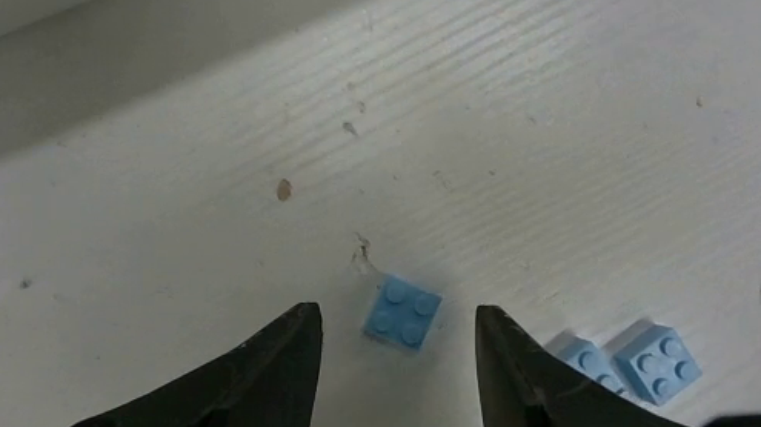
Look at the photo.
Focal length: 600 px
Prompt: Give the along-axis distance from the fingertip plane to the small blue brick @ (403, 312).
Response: 0.6 cm.

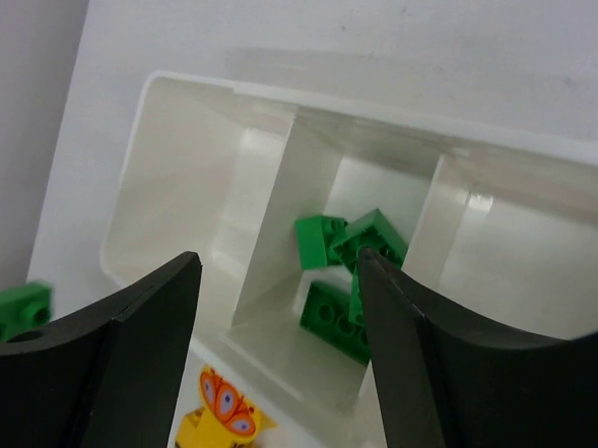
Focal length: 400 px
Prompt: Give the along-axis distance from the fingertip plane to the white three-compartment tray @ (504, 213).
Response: 5.0 cm.

